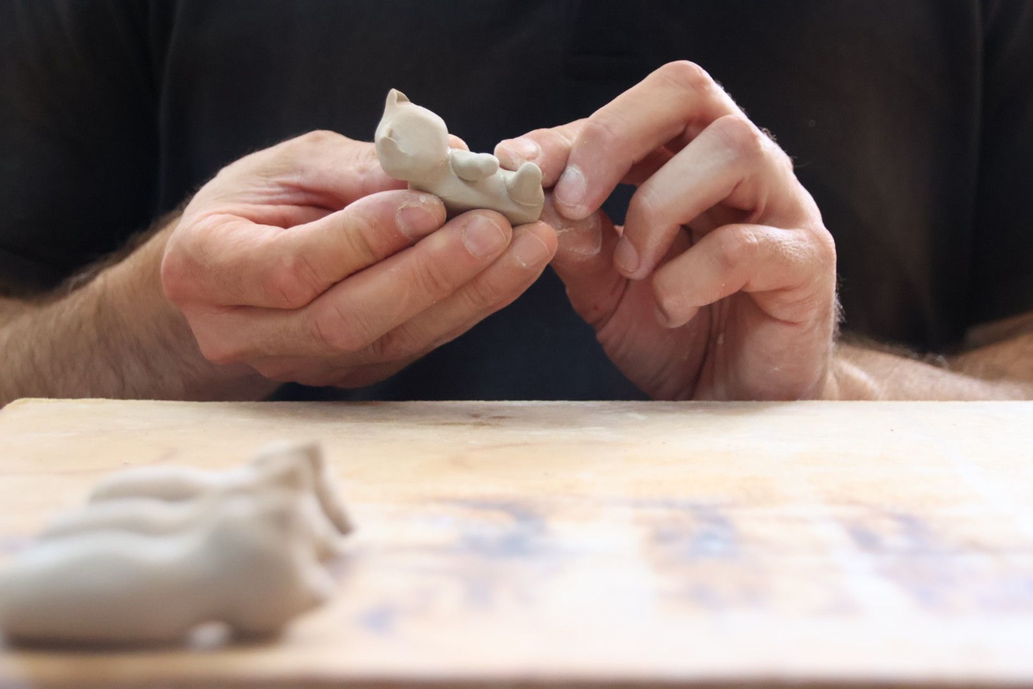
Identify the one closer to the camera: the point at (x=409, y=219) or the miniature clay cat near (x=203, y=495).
miniature clay cat near (x=203, y=495)

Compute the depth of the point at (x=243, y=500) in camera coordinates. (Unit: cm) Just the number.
24.9

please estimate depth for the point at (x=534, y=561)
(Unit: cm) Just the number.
27.0

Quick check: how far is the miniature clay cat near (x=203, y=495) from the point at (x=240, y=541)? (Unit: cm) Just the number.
2.3

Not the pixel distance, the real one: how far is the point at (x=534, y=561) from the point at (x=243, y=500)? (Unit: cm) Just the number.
6.9

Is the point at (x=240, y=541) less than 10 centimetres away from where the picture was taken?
No

